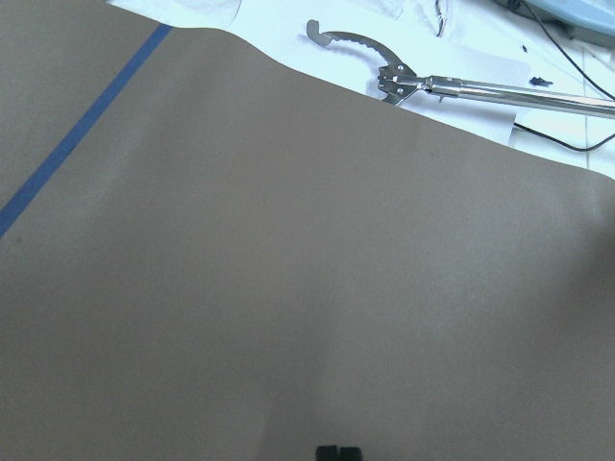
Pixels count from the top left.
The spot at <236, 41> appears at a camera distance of 13.3 inches.
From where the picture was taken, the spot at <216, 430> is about 8.1 inches away.
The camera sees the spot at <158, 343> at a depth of 8.7 inches.
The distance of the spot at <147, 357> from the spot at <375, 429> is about 4.6 inches.
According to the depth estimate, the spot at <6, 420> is 7.6 inches from the camera.
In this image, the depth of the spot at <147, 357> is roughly 8.5 inches.
